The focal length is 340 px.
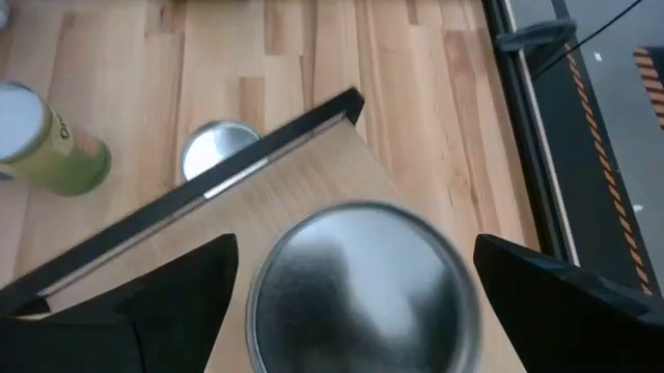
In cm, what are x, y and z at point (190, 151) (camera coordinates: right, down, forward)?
(-10.8, -2.8, 26.0)

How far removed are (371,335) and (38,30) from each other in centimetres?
50.0

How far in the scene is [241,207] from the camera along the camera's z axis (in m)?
0.199

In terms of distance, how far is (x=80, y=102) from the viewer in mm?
362

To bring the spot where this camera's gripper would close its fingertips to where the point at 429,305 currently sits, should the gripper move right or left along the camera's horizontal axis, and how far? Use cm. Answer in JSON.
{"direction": "right", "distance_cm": 1.9}

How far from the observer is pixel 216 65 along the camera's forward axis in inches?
15.34

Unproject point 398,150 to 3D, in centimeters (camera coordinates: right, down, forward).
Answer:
(7.9, -4.3, 38.2)

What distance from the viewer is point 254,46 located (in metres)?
0.402

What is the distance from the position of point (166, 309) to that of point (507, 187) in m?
0.396

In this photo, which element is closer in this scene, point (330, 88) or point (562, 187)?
point (330, 88)

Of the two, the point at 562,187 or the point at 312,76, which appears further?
the point at 562,187

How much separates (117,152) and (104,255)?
23.7 cm

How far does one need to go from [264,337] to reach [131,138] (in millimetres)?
340

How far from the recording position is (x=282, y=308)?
9.5 cm

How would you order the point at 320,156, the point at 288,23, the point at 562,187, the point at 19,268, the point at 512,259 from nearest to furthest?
1. the point at 512,259
2. the point at 320,156
3. the point at 19,268
4. the point at 288,23
5. the point at 562,187

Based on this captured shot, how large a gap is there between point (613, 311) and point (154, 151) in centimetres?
38.2

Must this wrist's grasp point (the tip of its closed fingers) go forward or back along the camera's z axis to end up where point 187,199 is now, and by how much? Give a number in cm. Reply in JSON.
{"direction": "forward", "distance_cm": 5.4}

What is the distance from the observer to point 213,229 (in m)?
0.194

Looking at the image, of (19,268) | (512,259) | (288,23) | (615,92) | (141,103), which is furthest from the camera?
(615,92)

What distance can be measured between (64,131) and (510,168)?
448mm

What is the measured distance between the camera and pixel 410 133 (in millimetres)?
390

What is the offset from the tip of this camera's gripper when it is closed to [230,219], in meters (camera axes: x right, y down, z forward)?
(-0.068, 0.000, 0.087)

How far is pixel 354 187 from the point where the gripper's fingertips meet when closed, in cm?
10.2

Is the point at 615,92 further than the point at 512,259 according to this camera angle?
Yes

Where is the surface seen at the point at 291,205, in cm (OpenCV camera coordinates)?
(-2.3, 1.0, 20.2)

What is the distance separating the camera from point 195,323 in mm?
79

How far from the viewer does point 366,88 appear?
0.401 metres
